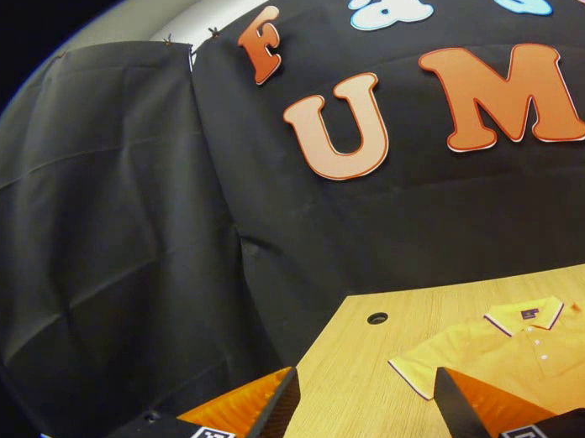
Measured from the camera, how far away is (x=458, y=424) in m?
0.066

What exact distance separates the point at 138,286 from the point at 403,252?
0.742 meters

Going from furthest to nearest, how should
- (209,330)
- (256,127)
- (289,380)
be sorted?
(256,127) > (209,330) > (289,380)

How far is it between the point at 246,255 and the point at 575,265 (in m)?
1.029

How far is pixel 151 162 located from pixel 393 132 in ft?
2.239

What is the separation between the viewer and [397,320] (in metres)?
0.590

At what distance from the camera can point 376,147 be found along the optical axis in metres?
0.651

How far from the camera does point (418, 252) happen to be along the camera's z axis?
676 mm

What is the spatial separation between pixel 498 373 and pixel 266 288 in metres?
0.722

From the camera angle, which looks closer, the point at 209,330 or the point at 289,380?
the point at 289,380

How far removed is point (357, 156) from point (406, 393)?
2.092 ft

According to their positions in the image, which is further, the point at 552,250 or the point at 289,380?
the point at 552,250

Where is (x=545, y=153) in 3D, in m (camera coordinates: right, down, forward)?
(0.562, -0.214, 0.403)

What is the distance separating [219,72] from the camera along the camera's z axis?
83.3 cm

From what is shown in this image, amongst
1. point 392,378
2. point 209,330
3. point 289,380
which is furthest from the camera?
point 209,330

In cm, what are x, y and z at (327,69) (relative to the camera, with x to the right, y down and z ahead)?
(6.3, -49.0, 65.7)

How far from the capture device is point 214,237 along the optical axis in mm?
806

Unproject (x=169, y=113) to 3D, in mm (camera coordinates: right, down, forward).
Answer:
(-442, -413, 786)

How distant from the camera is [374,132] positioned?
0.643 meters

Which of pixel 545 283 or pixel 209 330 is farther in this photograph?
pixel 209 330

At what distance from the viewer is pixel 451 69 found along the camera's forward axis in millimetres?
472

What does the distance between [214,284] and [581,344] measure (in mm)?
913

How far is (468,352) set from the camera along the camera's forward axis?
0.361 m
